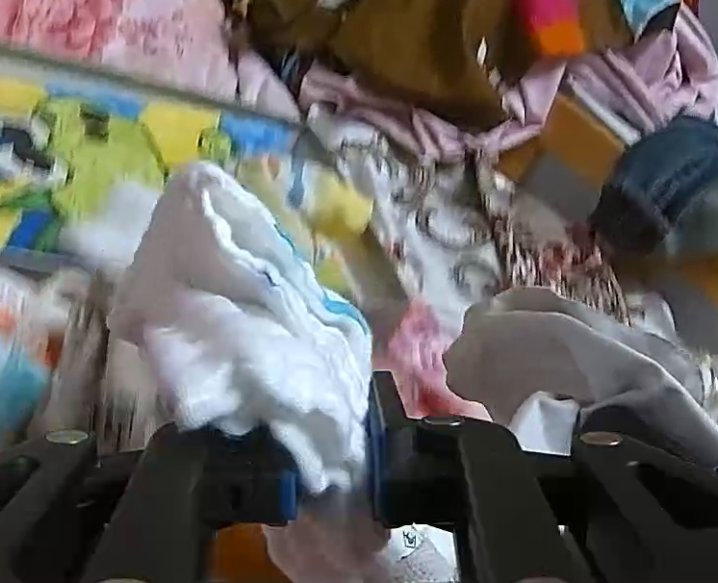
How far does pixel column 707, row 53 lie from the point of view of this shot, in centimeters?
86.4 centimeters
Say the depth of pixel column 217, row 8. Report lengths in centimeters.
75.0 centimeters
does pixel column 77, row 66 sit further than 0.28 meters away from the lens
yes
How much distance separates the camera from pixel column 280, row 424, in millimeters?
108 millimeters
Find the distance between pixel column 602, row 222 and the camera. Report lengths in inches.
24.6 inches
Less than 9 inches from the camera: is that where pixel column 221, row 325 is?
yes
